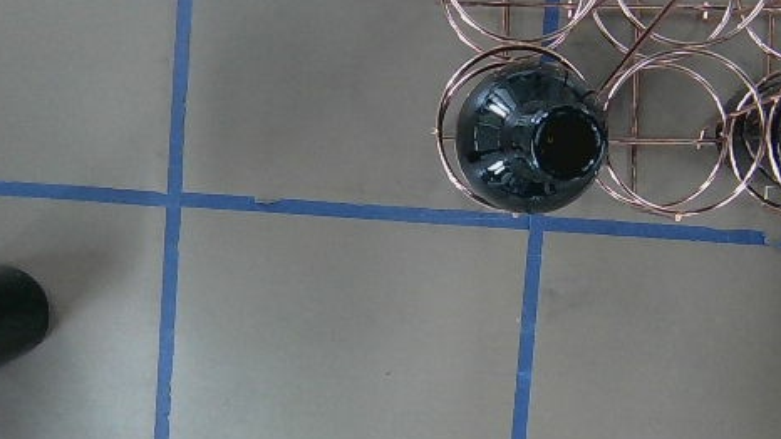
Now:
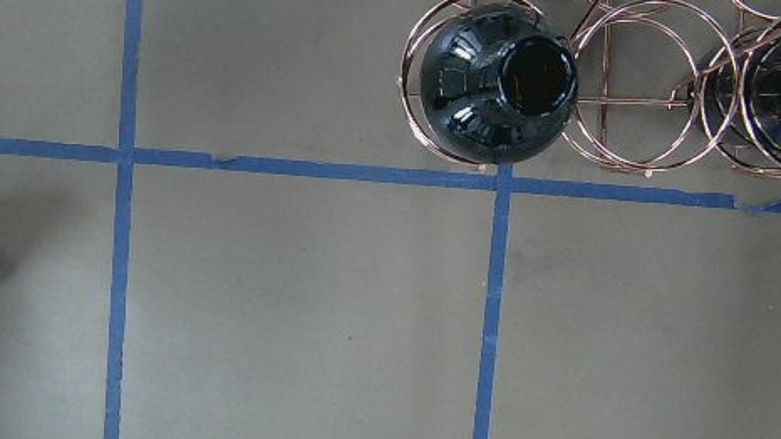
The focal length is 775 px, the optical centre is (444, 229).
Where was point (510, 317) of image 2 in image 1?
[544, 353]
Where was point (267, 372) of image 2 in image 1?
[308, 407]
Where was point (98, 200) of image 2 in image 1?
[147, 242]
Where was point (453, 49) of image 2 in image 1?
[487, 105]
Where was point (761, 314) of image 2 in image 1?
out of view
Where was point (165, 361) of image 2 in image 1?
[210, 396]
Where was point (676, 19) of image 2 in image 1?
[704, 65]
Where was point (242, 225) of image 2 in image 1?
[284, 265]
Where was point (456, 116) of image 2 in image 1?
[490, 169]
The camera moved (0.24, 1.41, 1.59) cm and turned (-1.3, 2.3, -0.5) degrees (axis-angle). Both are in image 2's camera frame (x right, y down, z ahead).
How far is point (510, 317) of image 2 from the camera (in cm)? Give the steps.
Same point in image 1: (544, 353)
Lens distortion: small
With the camera's turn undone = (544, 353) rotated by (1.3, -2.3, 0.5) degrees = (511, 335)
Parallax in y = 335 − 317 = 18 px
Pixels from centre = 335 − 229 = 106 px
Depth = (focal length × move down − pixels from centre × move ahead) / parallax = (775 × 1.41 − 106 × 1.59) / 18 = (1092.75 − 168.54) / 18 = 924.21 / 18 = 51.3 cm
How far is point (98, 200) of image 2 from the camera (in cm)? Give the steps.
Same point in image 1: (147, 242)
Lens distortion: small
With the camera's turn undone = (147, 242) rotated by (1.3, -2.3, 0.5) degrees = (111, 222)
Parallax in y = 222 − 200 = 22 px
Pixels from centre = 222 − 229 = -7 px
Depth = (focal length × move down − pixels from centre × move ahead) / parallax = (775 × 1.41 − (-7) × 1.59) / 22 = (1092.75 − (-11.13)) / 22 = 1103.88 / 22 = 50.2 cm
